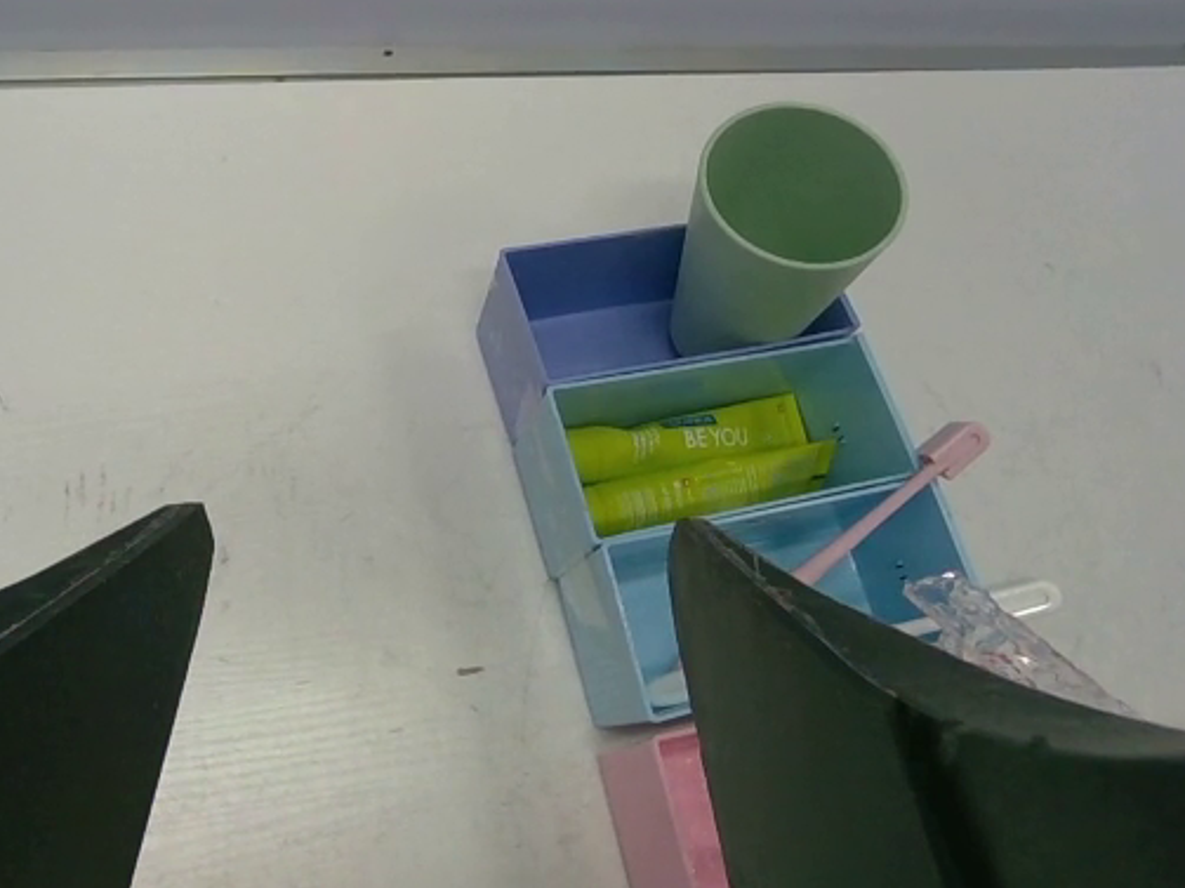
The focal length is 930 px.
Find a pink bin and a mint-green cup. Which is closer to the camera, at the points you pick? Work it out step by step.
Pink bin: at (656, 780), depth: about 35.9 cm
Mint-green cup: at (797, 203), depth: about 44.1 cm
Compare the depths: 35.9 < 44.1
Closer to the camera: pink bin
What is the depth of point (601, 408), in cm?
44.3
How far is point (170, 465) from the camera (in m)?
0.44
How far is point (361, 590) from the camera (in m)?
0.43
